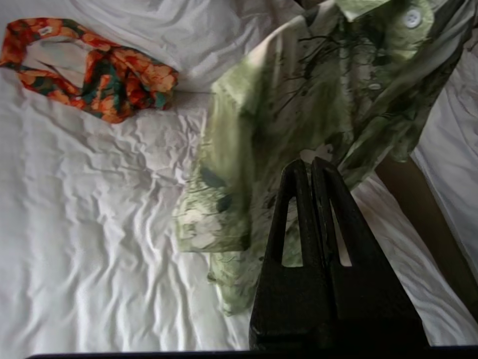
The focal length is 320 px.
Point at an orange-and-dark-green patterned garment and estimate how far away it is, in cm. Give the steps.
Pixel: (96, 79)
Endpoints: (4, 35), (169, 104)
Size in pixels = √((169 - 4)² + (104 - 35)²) = 179 px
Physical size ≈ 46.0 cm
Depth = focal length × physical size / size in pixels = 320 × 46.0 / 179 = 82.2 cm
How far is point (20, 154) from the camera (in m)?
0.715
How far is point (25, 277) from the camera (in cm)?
57.1
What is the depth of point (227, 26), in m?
0.970
